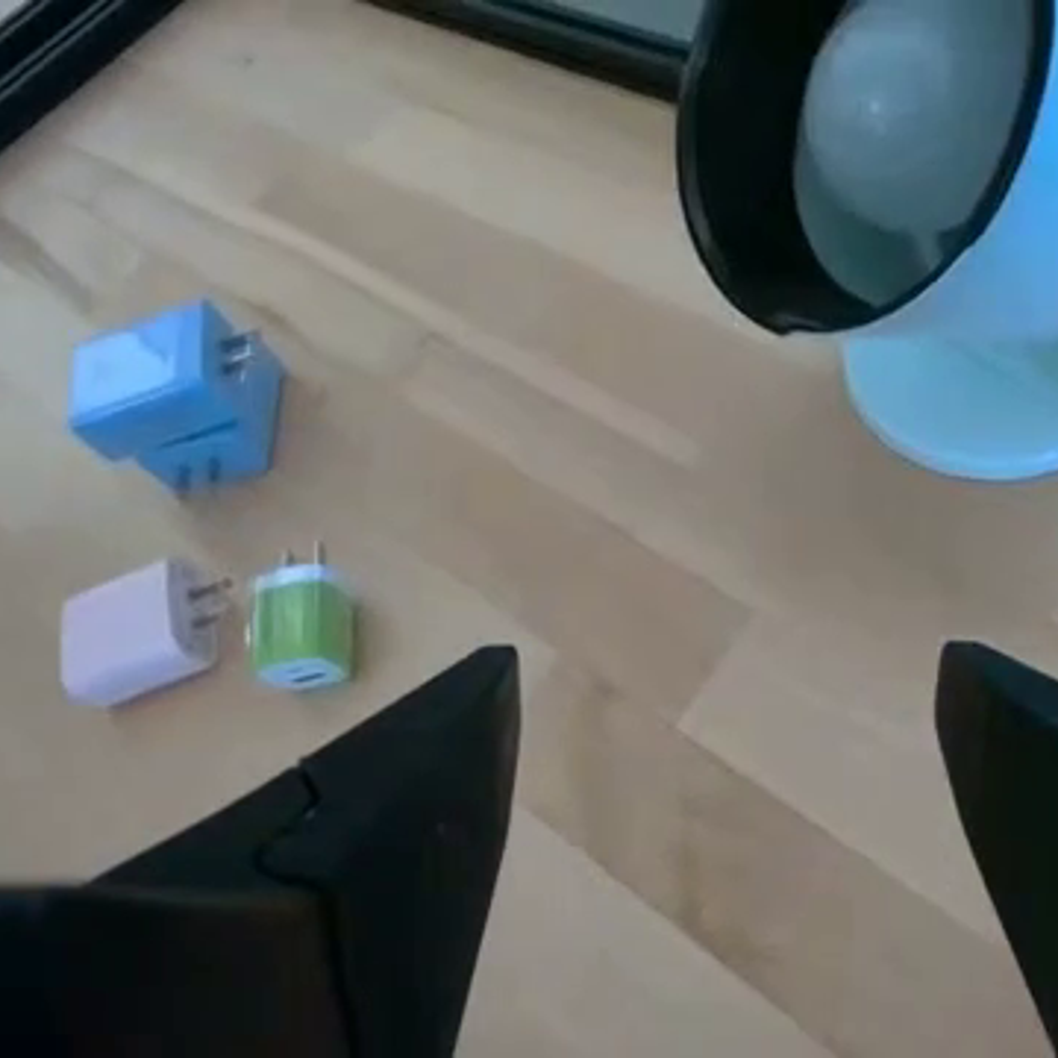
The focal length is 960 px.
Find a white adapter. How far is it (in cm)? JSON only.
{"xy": [142, 618], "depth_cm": 33.5}
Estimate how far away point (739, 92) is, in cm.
25.7
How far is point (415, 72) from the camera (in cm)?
50.3
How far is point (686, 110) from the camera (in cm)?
25.1
